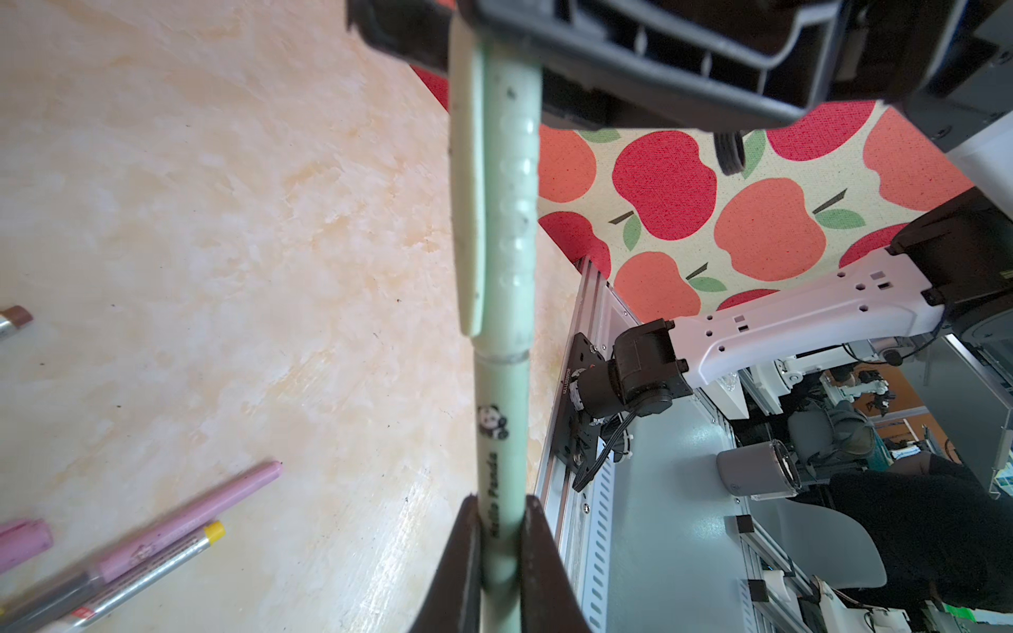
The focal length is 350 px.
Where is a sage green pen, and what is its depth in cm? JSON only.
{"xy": [494, 80], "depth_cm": 5.5}
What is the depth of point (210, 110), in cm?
29.9
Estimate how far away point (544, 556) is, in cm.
7.0
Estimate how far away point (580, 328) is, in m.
0.579
